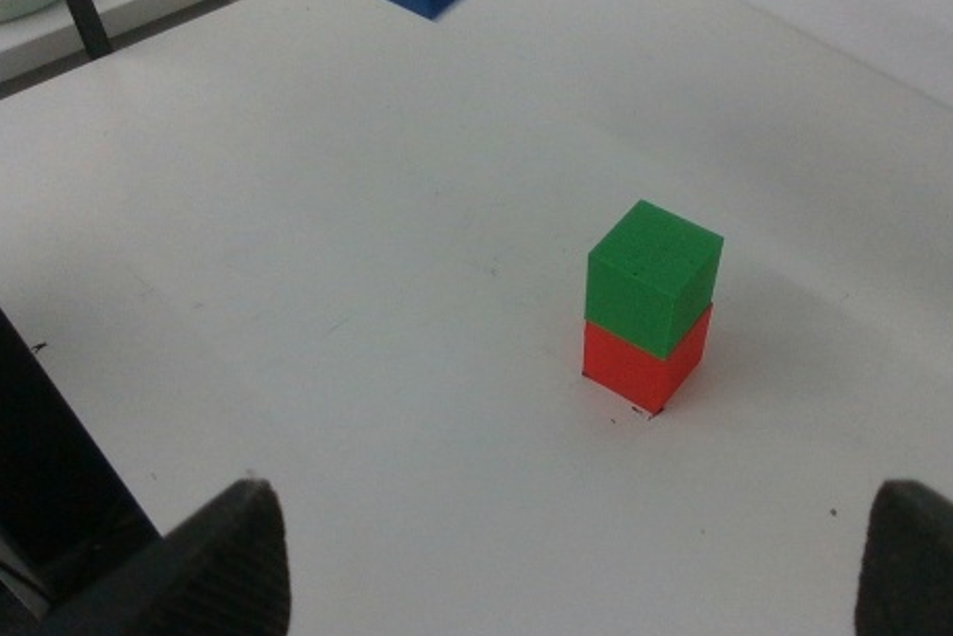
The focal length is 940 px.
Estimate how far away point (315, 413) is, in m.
0.521
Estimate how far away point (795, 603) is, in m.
0.450
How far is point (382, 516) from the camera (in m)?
0.480
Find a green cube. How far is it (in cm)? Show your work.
Location: (655, 257)
Opposite edges: (619, 334), (681, 218)
Size in pixels = √((681 − 619)² + (334 − 218)²) = 132 px
True size ≈ 6.7 cm
Distance from the camera = focal length × true size / size in pixels = 940 × 6.7 / 132 = 47.7 cm
